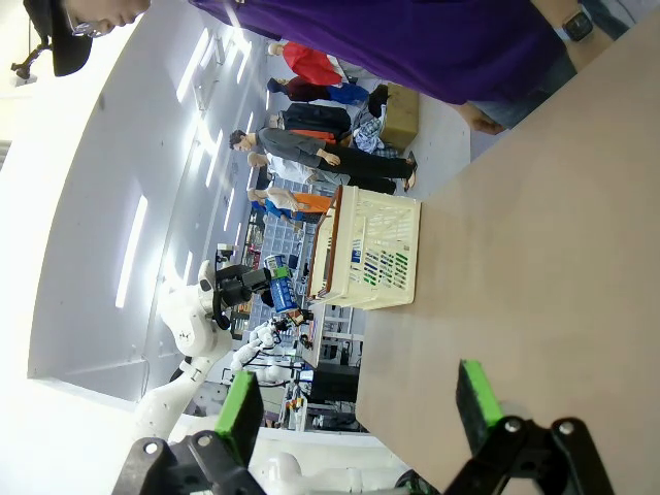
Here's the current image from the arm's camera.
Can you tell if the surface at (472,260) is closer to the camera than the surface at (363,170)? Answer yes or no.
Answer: yes
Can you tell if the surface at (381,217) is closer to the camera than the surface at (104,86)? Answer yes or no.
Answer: yes
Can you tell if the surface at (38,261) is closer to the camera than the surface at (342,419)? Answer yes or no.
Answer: yes
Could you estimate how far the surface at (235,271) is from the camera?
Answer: 84 cm
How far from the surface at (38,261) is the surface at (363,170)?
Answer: 271 cm
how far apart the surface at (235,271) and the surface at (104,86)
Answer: 243 cm
